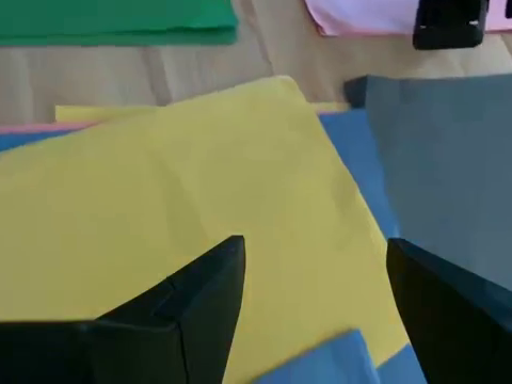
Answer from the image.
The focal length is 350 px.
gripper axis vs the top pink sheet located at x=346, y=17: inside 50 millimeters?

No

how to center the jaws on the green sheet located at x=12, y=21? left or right, up or down, how much
Answer in mm. Roughly is fine. Answer in a sentence.

Lining the jaws up with the green sheet located at x=12, y=21 requires a translation of 199 millimeters to the left and 83 millimeters up.

Looking at the gripper, is the yellow sheet located at x=83, y=212 off to its left or its right? Answer in a sentence.

For alignment with the yellow sheet located at x=83, y=212, the direction of travel is left.

tcp to the green sheet located at x=12, y=21 along the approach axis, how far
Answer in mm. Roughly is fine. Answer in a sentence.

Depth-wise, along the approach, the green sheet located at x=12, y=21 lies in front of the fingers by 165 millimeters.

